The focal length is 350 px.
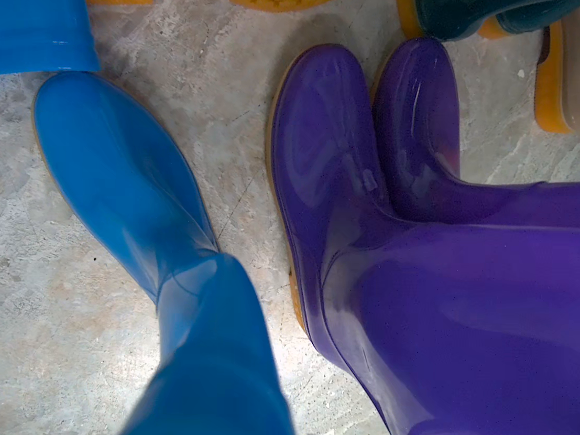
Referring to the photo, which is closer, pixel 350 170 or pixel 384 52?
pixel 350 170

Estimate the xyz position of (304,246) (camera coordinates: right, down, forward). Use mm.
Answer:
(11, 23, 278)

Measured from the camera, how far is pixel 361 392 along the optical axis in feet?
1.19

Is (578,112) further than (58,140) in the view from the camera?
Yes

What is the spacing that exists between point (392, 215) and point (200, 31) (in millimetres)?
196

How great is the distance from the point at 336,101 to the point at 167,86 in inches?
5.10

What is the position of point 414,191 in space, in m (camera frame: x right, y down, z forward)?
(0.092, -0.017, 0.262)

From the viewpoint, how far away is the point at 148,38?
27.4cm

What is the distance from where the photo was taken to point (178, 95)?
0.28 m

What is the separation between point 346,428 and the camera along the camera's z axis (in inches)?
14.29

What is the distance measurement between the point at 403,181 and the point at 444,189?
0.103ft

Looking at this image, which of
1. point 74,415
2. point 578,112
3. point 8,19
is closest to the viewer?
point 8,19

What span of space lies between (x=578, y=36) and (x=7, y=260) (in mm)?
513

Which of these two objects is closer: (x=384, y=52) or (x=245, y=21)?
(x=245, y=21)

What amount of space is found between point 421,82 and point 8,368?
0.39 meters

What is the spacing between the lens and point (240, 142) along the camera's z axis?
30.0 cm

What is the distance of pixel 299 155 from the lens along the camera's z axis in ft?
0.89

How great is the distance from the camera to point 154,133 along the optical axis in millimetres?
245

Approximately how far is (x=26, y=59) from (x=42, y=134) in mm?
40

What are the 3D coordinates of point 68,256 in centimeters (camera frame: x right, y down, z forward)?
(-17.1, 2.9, 27.4)

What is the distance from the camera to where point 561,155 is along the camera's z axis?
0.40m

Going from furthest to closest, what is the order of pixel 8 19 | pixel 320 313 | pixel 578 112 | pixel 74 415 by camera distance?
1. pixel 578 112
2. pixel 74 415
3. pixel 320 313
4. pixel 8 19

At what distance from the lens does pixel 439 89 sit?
0.999ft
